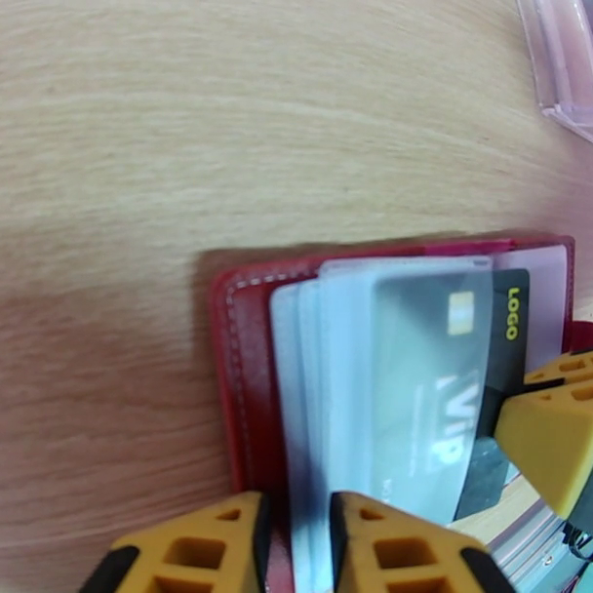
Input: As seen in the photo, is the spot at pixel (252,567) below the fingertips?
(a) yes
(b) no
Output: a
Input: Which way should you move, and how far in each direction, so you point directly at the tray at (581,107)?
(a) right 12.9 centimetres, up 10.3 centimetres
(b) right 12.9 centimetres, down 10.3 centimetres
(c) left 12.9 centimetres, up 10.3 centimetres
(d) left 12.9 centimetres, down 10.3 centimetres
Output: a
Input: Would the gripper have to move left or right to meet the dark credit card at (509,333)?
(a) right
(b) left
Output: a
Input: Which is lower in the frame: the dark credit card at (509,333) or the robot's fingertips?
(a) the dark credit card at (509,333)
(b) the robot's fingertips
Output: b
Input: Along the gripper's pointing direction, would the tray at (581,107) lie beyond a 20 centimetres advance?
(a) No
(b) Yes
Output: a
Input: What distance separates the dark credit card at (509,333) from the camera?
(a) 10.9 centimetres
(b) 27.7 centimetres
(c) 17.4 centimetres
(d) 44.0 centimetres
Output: a
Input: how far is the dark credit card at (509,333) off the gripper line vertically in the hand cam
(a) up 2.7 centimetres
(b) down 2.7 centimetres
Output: a
